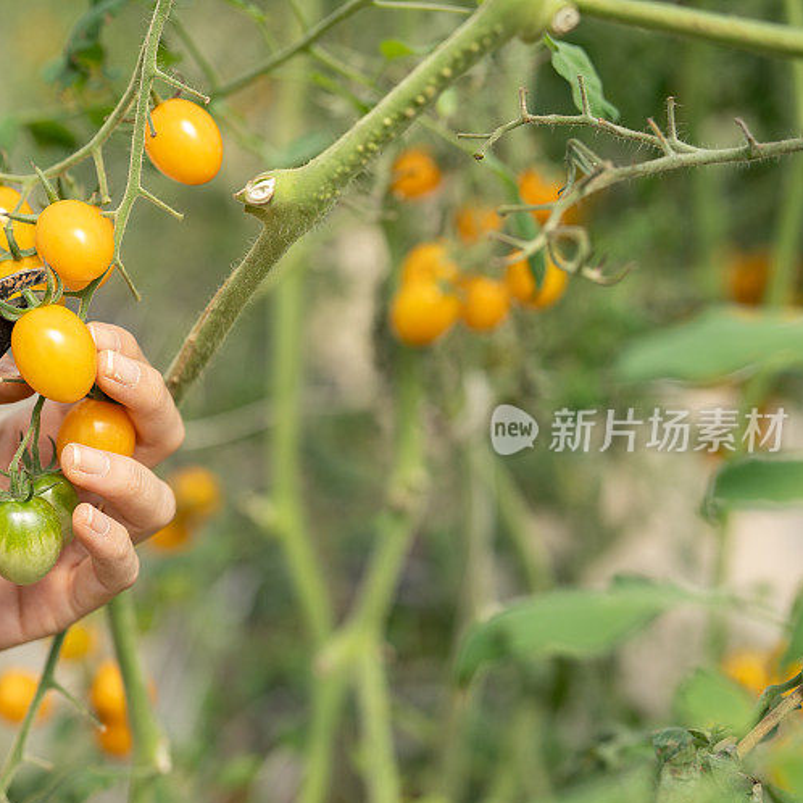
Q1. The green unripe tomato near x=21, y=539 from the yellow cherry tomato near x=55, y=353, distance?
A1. About 0.062 metres.

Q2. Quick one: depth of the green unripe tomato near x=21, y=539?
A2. About 0.457 metres.

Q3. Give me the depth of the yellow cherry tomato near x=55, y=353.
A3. About 0.440 metres.

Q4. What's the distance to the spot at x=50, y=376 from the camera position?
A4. About 0.442 metres.

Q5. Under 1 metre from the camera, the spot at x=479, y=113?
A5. Yes.

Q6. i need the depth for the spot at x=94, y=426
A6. About 0.487 metres.

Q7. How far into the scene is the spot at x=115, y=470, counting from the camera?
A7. About 0.474 metres.

